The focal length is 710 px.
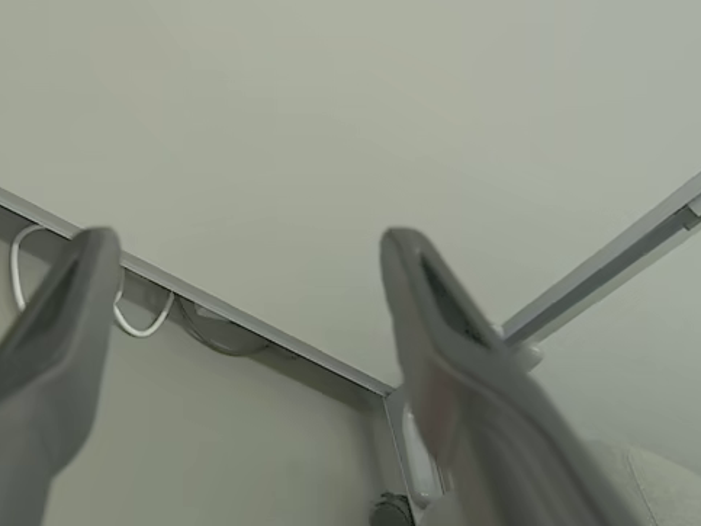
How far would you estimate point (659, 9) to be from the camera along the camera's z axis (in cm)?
65.8

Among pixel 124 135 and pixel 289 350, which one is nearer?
pixel 124 135

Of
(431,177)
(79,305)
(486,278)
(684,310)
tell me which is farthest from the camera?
(684,310)

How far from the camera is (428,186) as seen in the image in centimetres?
75.9

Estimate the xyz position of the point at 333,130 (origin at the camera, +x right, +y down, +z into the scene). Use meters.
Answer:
(-0.018, -0.132, 0.698)

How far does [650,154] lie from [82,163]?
0.587 m

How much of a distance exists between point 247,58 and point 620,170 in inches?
16.22

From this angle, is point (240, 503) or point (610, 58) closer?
point (610, 58)

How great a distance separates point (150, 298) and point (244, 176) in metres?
0.244

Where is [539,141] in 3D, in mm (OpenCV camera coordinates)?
(190, -125, 739)

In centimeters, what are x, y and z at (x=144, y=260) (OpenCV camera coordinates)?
(-23.0, -0.2, 77.5)

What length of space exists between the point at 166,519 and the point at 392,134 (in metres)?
0.436

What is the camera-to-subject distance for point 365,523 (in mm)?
890

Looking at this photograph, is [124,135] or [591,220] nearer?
[124,135]

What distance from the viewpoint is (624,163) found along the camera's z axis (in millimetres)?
770

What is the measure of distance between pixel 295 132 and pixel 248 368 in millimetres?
356

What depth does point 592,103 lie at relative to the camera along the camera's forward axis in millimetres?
716

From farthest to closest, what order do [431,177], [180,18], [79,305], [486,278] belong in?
[486,278] > [431,177] > [180,18] > [79,305]

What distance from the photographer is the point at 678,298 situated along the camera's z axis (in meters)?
0.922

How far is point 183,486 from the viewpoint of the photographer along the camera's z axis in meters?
0.730

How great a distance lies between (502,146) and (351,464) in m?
0.457

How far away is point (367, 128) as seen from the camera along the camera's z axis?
2.299 ft

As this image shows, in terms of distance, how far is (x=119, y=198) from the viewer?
71.7 cm
